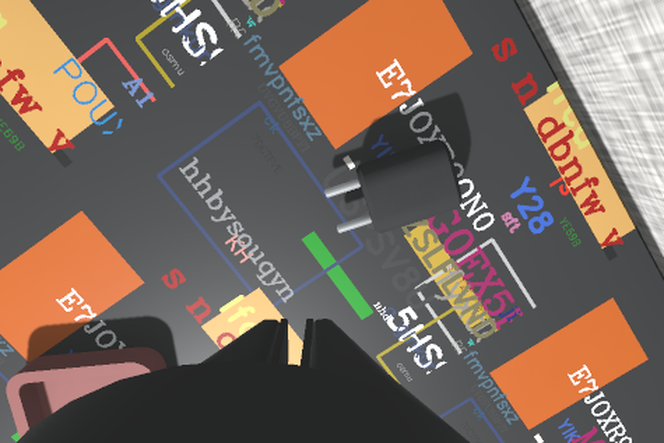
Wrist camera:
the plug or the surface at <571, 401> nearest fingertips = plug
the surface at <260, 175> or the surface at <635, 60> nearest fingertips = surface at <260, 175>
